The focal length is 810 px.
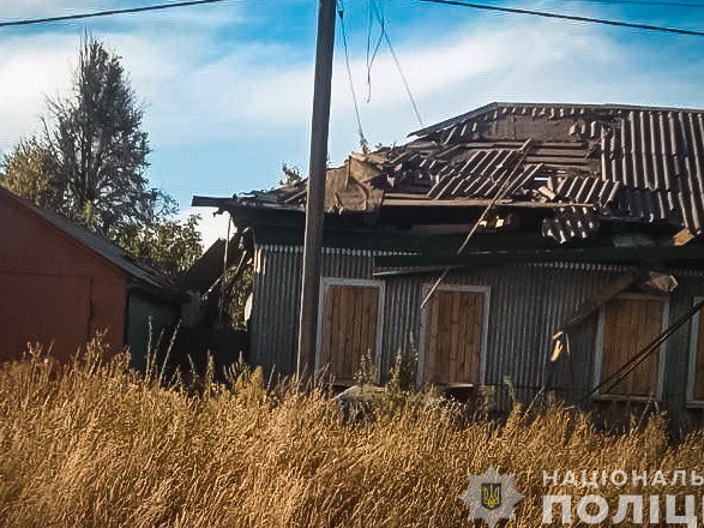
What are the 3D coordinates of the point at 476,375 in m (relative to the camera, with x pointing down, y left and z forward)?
(1.77, -1.99, 13.11)

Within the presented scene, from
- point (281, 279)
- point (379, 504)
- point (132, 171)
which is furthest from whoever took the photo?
point (132, 171)

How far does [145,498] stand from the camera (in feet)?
19.3

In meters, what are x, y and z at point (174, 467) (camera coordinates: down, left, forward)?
(1.58, 1.38, 6.28)

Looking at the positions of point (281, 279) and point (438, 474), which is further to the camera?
point (281, 279)

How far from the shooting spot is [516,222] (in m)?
12.7

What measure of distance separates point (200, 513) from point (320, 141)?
468cm

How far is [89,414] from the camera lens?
679cm

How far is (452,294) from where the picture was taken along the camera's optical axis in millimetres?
13213

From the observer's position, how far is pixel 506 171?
1406 centimetres

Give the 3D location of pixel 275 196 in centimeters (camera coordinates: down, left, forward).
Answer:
(-110, 125, 1318)

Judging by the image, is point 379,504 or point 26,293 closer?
point 379,504

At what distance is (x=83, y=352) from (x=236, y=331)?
2.53m

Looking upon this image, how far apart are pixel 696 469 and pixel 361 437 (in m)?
3.02

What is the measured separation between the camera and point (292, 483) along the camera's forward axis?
20.0ft

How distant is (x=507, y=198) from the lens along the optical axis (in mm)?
12840

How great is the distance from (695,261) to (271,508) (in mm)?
9684

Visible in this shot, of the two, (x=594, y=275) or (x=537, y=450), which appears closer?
(x=537, y=450)

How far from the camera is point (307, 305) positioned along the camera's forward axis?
9.22 meters

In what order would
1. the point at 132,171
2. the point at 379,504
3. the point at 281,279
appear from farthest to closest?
the point at 132,171
the point at 281,279
the point at 379,504

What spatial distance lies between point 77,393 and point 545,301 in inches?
324

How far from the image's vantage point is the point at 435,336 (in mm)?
13129

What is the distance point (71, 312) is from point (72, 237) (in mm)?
1253
